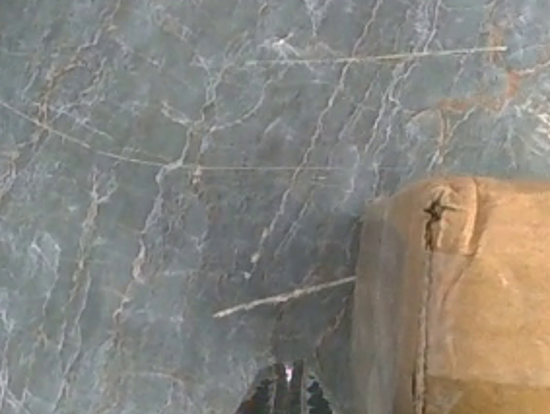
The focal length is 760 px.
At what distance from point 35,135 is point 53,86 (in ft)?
0.063

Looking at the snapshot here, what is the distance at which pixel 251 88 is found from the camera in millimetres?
283

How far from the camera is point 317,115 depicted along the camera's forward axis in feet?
0.923

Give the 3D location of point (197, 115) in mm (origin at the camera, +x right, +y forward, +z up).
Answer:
(-28, 285, 33)

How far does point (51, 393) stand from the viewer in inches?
11.38

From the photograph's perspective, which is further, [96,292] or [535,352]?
[96,292]

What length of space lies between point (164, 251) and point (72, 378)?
6.1cm

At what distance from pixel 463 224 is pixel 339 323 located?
0.427 ft

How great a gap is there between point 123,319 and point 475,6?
0.172 metres

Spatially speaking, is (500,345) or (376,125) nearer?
(500,345)

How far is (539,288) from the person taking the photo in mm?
154

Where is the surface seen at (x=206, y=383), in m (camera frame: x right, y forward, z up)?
(-0.026, 0.284, -0.067)

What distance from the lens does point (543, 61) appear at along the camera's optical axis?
0.274 meters

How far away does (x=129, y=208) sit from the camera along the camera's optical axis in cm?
28.7

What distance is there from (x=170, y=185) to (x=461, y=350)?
15.6cm

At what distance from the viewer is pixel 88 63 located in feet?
0.947

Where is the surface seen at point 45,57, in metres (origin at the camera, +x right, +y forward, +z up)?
(-0.084, 0.290, 0.054)

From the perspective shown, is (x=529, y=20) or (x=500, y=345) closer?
(x=500, y=345)

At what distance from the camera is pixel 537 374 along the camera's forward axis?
152 millimetres

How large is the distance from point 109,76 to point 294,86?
68 millimetres

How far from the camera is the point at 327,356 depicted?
0.280 meters
